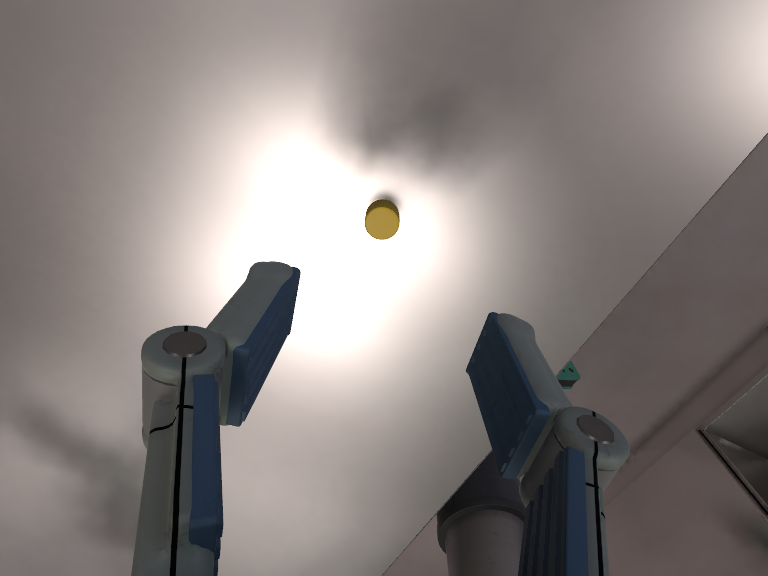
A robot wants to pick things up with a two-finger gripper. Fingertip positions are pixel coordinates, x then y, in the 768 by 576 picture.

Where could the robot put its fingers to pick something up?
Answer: [[346, 212], [418, 219]]

